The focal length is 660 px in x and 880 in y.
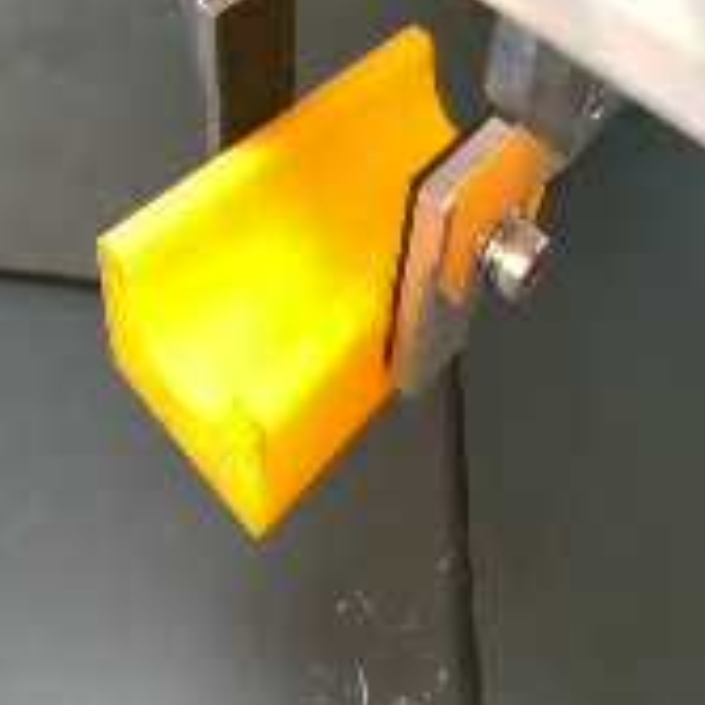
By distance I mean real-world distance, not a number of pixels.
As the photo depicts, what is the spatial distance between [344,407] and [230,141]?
0.054 m

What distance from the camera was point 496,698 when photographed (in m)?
0.225

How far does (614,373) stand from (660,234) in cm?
4.5

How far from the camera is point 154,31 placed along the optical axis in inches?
11.32

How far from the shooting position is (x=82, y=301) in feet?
1.000

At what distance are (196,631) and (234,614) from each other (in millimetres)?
15

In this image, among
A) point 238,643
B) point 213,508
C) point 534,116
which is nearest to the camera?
point 534,116

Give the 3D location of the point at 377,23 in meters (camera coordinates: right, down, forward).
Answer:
(0.010, -0.106, 0.291)

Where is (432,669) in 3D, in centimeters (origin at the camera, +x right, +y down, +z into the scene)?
(2.9, 8.7, 24.2)

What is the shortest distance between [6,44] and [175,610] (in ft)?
0.666

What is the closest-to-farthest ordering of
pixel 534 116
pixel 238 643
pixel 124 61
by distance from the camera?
1. pixel 534 116
2. pixel 238 643
3. pixel 124 61

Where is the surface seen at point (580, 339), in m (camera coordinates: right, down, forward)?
(0.086, -0.003, 0.261)

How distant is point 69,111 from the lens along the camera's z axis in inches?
11.45

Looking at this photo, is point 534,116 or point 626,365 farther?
point 626,365

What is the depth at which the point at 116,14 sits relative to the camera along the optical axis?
0.939 ft

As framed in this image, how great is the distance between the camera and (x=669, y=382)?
23.2cm

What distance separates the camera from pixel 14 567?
0.789ft

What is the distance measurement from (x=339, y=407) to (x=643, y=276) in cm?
17.5

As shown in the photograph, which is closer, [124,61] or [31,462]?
[31,462]

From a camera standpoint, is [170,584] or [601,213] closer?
[170,584]

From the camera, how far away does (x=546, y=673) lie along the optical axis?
0.713 ft

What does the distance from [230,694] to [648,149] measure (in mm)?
225

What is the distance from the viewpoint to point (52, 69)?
288 millimetres
